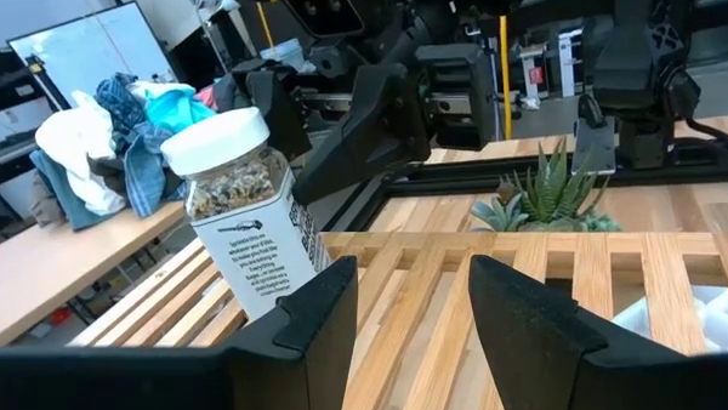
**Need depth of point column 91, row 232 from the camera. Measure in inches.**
43.9

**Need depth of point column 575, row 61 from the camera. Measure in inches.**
108.8

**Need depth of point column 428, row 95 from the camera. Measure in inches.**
8.0

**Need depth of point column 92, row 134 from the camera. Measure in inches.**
43.7

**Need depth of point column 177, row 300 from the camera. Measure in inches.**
10.6

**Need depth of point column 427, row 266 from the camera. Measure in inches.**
8.6

